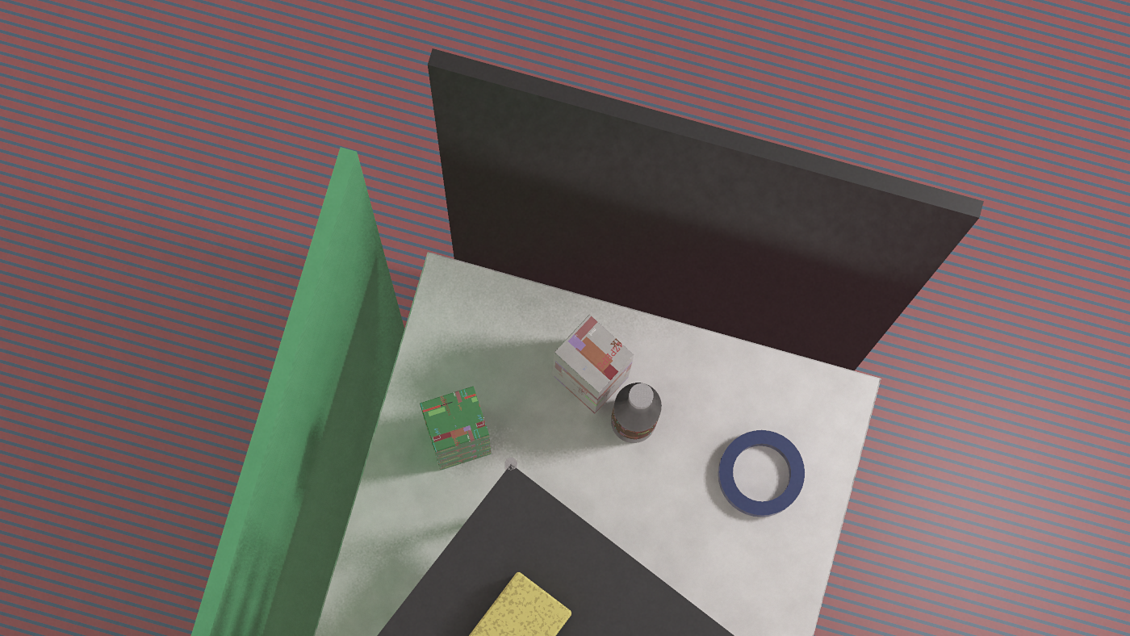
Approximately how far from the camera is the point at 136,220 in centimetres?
431.6

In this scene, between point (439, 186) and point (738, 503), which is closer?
point (738, 503)

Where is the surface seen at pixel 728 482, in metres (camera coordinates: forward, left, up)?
(3.379, -0.213, -0.214)

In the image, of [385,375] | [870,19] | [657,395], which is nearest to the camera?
[657,395]

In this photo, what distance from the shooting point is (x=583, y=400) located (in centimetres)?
339.6

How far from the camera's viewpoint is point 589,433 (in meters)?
3.41

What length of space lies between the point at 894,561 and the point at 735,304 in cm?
69.2

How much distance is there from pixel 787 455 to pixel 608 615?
639 millimetres

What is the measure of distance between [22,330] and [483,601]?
5.580 feet

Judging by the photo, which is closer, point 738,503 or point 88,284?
point 738,503

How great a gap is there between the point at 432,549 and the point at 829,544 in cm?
52.0

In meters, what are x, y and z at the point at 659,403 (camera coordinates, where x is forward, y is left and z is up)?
(3.273, -0.120, -0.108)

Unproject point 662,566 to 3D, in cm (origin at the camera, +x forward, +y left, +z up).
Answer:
(338.2, -12.7, -32.4)

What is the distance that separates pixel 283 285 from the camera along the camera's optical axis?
4.30 m

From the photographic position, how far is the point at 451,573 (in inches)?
110.96

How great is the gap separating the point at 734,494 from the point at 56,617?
1.36 m

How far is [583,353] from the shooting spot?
323.6 cm

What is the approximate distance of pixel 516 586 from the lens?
2792 mm

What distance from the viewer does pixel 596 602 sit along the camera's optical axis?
2815 mm

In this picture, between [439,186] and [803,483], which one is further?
[439,186]

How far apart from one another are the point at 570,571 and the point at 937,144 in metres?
1.75

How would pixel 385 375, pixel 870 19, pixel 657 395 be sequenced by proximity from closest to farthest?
1. pixel 657 395
2. pixel 385 375
3. pixel 870 19

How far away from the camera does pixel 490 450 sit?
132.51 inches
